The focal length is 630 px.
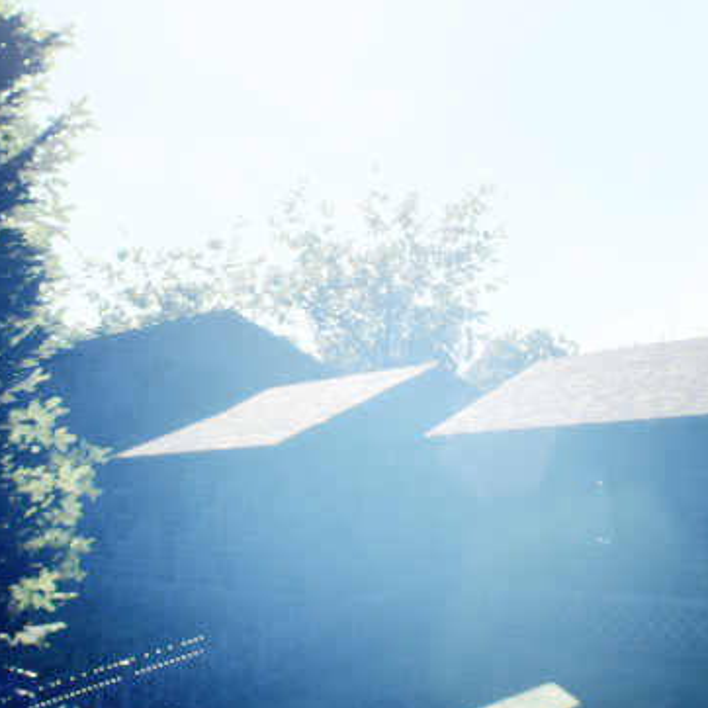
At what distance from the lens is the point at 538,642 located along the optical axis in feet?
43.3

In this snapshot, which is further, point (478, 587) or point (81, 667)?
point (478, 587)

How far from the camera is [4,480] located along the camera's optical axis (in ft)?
38.1

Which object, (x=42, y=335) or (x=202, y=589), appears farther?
(x=202, y=589)

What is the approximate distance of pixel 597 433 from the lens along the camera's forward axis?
1284cm

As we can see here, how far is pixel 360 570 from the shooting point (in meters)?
16.2

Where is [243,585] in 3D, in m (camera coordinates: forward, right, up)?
(16.13, -2.55, -5.64)

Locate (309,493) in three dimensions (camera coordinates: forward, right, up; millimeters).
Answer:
(15242, -919, -3288)

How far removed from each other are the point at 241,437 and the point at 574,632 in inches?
349

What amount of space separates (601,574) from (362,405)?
6881 mm

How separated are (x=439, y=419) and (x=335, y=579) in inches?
240

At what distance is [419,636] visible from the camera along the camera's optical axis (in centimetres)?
1455

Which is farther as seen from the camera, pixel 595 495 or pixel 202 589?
pixel 595 495

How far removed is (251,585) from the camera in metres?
15.9

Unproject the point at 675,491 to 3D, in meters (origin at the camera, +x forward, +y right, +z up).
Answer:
(11.66, 6.37, -2.74)

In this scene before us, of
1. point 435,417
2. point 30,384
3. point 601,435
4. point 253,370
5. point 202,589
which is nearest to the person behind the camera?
point 601,435

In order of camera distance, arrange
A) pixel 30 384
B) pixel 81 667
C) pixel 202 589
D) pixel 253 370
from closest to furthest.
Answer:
pixel 30 384, pixel 81 667, pixel 202 589, pixel 253 370

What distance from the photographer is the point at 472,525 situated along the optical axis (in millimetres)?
20135

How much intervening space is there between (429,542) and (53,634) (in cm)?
1014

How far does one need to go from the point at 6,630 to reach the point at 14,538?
1.64m

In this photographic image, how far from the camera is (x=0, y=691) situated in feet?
32.2

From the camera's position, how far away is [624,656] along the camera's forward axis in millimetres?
11806

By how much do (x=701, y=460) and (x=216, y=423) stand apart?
42.9 feet
